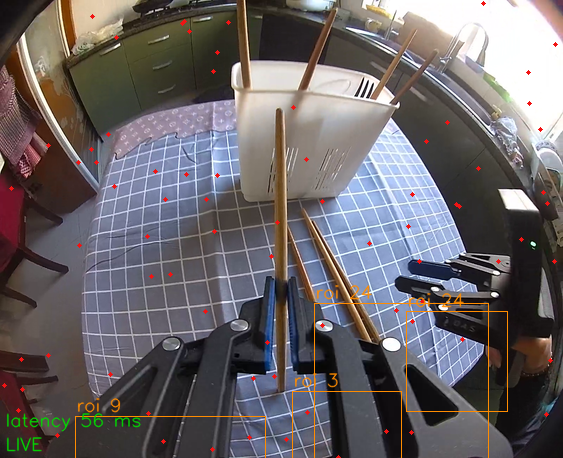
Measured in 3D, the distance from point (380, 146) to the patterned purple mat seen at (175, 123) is 38.0 cm.
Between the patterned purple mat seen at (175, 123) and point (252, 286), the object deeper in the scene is the patterned purple mat seen at (175, 123).
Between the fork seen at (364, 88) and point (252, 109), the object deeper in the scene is the fork seen at (364, 88).
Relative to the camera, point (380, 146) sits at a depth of 35.5 cm.
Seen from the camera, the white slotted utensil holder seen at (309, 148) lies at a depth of 19.0 cm.
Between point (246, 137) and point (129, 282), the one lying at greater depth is point (129, 282).
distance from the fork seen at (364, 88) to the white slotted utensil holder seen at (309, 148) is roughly 9.5 cm
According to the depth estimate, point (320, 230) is 26.3 cm from the camera.
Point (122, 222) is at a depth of 23.7 cm.
